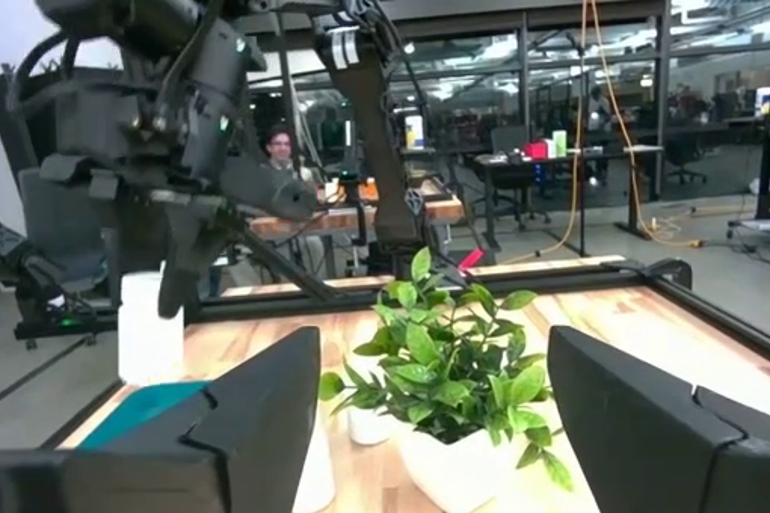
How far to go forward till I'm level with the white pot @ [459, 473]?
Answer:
Roughly 15.7 centimetres.
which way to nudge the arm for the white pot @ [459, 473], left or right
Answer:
Right.
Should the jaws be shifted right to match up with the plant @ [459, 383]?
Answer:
Yes.
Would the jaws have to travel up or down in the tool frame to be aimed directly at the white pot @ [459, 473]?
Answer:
Down.
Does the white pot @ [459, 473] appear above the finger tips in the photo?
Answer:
No.
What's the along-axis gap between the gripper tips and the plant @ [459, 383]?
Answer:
Roughly 16.6 centimetres.
